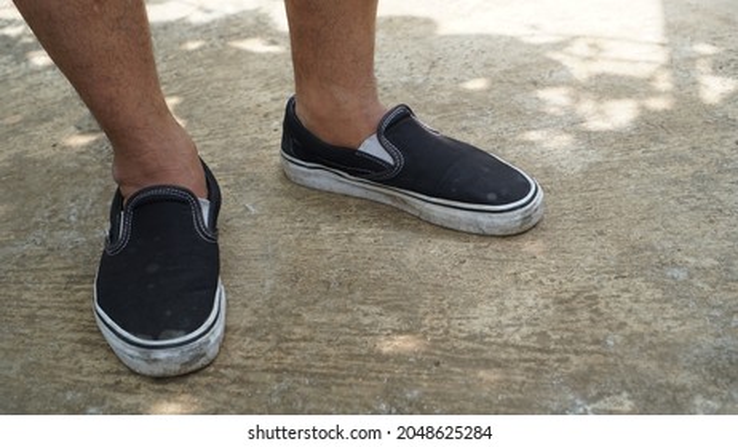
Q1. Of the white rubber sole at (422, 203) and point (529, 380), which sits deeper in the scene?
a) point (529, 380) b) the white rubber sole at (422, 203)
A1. b)

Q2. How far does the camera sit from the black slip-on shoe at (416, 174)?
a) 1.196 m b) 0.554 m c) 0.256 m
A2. a)

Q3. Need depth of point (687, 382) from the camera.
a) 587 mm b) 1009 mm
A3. b)

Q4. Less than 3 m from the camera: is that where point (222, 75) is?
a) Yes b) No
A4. a)

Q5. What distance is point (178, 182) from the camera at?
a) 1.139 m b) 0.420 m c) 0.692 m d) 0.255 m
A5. a)

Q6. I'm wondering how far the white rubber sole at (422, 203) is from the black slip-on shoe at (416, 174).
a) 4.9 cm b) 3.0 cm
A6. b)

